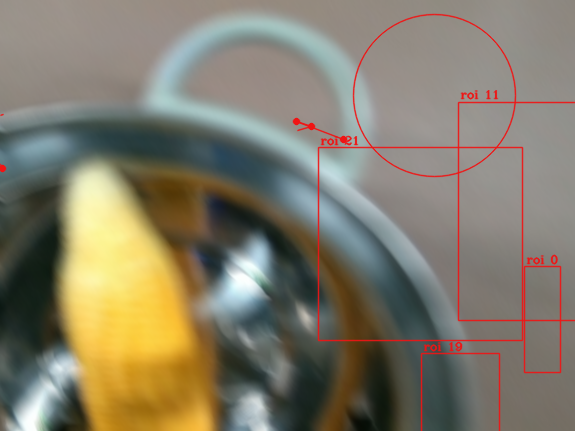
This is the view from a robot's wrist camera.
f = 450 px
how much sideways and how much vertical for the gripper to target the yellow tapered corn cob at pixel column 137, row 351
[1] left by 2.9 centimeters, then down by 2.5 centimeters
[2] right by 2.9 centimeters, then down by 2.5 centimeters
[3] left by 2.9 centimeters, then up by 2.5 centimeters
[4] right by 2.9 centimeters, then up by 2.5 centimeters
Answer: [3]
